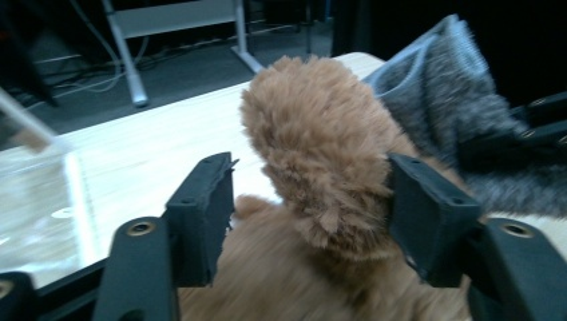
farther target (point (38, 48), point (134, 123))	point (38, 48)
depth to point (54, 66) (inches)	74.8
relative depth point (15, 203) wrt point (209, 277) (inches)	8.5
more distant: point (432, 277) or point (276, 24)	point (276, 24)
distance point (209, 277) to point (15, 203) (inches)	13.1
